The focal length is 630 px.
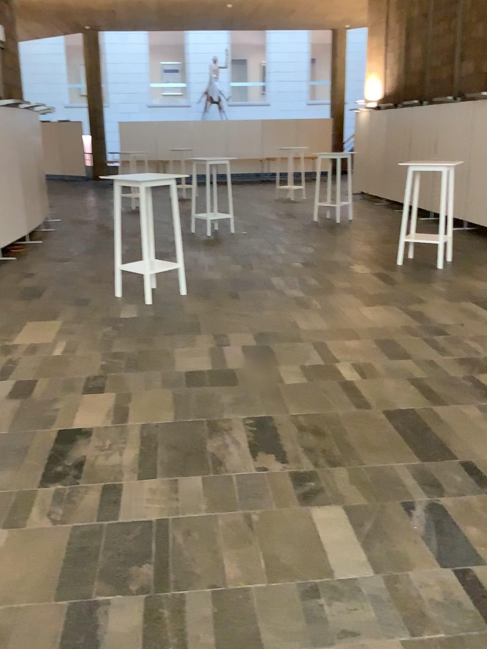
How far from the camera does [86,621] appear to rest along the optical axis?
2.16 metres

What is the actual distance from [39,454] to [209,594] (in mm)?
1339

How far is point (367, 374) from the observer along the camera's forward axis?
166 inches

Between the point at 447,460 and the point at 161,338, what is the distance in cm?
248

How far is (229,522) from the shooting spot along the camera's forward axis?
2.67 m

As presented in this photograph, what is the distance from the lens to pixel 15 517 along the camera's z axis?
2.71m

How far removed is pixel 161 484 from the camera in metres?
2.96

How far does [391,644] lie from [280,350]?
275cm

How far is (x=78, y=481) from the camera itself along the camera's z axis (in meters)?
2.98

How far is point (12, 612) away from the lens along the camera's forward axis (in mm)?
2195

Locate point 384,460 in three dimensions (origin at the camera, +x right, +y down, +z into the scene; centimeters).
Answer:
(69, 66, 315)

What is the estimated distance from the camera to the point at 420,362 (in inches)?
174

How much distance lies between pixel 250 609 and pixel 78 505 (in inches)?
37.9

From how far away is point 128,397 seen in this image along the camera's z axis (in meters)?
3.90

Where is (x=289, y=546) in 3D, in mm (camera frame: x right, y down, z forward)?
(179, 868, 2523)

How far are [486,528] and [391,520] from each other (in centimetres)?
38

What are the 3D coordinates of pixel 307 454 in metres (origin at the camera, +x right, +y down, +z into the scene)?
(0.32, 0.65, 3.22)
